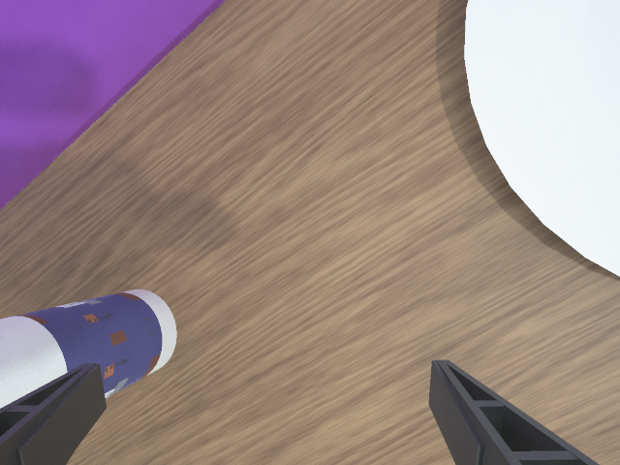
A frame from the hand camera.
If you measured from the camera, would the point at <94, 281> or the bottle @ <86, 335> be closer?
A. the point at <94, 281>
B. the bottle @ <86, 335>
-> B. the bottle @ <86, 335>
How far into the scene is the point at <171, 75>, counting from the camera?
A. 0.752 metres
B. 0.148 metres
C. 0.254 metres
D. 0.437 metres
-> C. 0.254 metres
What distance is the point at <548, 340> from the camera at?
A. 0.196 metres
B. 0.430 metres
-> A. 0.196 metres
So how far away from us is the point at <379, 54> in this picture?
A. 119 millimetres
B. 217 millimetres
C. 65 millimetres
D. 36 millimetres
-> B. 217 millimetres
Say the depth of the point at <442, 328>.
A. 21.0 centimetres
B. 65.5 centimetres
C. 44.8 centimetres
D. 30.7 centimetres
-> A. 21.0 centimetres
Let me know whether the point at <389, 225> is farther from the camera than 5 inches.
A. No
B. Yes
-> B. Yes
